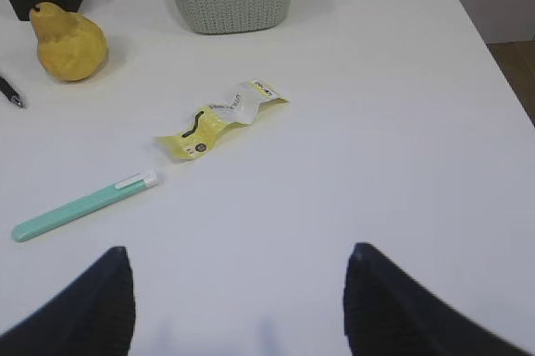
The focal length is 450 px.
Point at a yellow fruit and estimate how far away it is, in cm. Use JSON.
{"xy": [73, 43], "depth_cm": 47.1}
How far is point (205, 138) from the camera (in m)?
0.44
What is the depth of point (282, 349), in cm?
31.6
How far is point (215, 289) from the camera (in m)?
0.35
